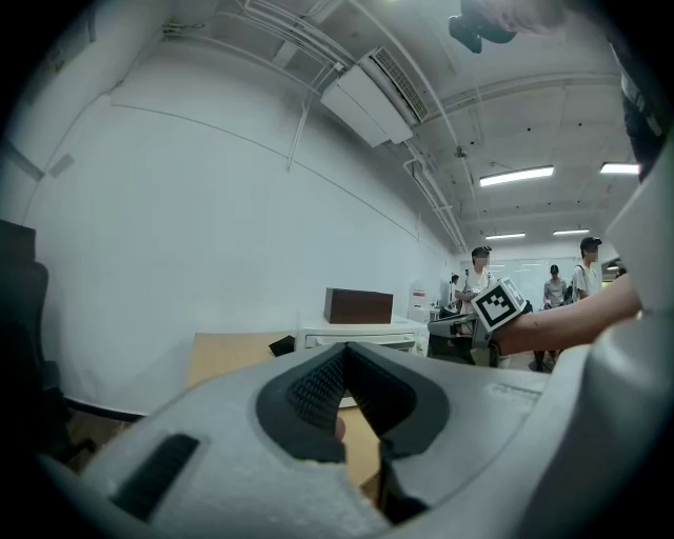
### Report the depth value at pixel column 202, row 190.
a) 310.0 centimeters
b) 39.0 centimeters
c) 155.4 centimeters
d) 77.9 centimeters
d)

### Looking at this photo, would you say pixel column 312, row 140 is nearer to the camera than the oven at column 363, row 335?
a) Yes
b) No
b)

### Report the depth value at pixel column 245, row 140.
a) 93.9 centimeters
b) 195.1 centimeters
a)

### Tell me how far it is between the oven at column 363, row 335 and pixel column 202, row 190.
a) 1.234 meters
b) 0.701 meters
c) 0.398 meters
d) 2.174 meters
a)

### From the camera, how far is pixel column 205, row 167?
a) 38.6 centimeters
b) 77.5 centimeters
b)

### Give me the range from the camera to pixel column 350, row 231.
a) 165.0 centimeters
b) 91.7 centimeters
a)

